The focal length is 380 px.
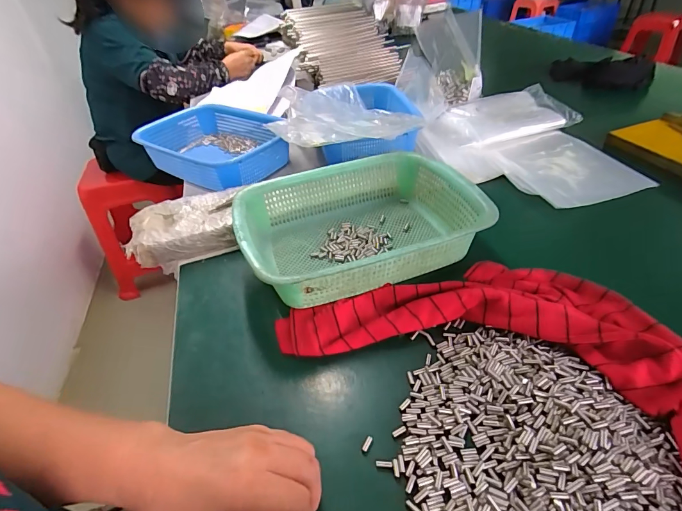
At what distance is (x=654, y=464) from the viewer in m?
0.279

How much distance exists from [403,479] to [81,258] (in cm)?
172.4

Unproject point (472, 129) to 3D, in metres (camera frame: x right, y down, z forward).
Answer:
(0.256, -0.245, 0.728)

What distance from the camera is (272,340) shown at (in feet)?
1.413

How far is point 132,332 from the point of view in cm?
145.7

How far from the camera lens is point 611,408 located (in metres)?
0.311

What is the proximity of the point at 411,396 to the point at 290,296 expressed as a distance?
0.527 feet

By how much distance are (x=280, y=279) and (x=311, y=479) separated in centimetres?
17.5

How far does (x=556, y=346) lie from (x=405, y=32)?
149.5 cm

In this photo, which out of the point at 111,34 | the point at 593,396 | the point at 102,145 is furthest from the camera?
the point at 102,145

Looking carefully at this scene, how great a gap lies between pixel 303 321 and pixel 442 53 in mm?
764

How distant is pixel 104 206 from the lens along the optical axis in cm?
132.9

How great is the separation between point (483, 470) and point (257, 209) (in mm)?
398

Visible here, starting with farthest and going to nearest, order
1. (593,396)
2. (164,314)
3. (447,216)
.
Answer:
(164,314) → (447,216) → (593,396)

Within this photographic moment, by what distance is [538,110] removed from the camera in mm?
763

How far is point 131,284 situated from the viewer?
60.54 inches

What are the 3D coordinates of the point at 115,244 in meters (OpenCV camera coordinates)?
(-0.866, -0.043, 1.442)

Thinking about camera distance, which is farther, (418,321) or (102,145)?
(102,145)

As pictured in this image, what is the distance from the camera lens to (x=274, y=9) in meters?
1.734

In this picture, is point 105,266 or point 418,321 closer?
point 418,321

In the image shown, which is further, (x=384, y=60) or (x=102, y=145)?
(x=102, y=145)

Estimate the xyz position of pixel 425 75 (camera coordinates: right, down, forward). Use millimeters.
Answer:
(180, -381, 795)

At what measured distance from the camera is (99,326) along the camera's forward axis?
1.473m
